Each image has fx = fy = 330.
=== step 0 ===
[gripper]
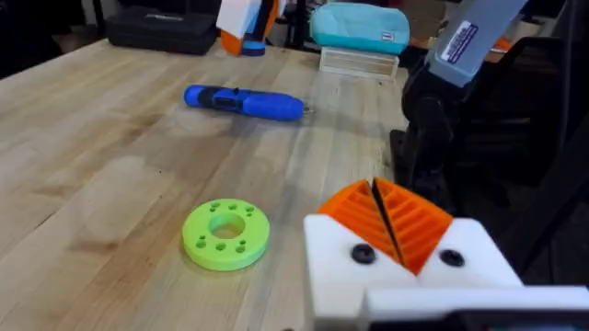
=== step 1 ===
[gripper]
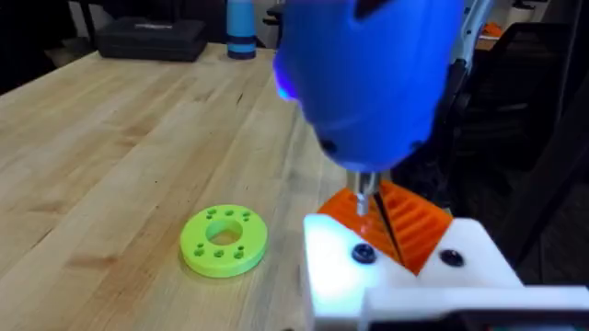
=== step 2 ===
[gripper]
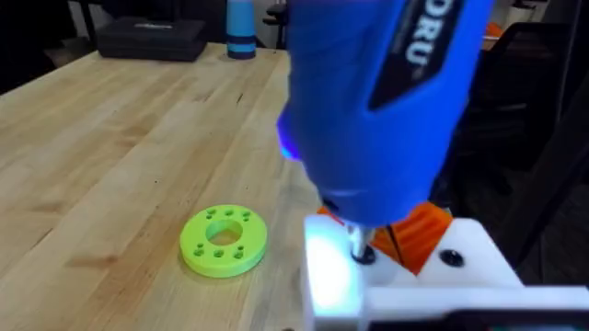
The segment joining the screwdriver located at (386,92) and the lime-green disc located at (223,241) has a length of 312 mm.
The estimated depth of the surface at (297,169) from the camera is 479 mm.
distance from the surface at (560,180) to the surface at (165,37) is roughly 801 mm
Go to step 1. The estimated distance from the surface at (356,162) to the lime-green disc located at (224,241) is 284 mm.
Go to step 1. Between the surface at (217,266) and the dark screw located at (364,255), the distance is 221 mm.
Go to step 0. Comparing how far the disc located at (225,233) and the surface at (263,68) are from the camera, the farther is the surface at (263,68).
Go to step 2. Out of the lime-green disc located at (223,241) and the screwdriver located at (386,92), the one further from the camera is the lime-green disc.
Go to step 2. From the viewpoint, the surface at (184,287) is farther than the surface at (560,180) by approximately 102 mm.
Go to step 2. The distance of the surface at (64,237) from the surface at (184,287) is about 149 mm.
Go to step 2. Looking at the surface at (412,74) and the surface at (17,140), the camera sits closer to the surface at (412,74).
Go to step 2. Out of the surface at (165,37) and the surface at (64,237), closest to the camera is the surface at (64,237).
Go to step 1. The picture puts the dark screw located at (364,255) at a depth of 124 mm.
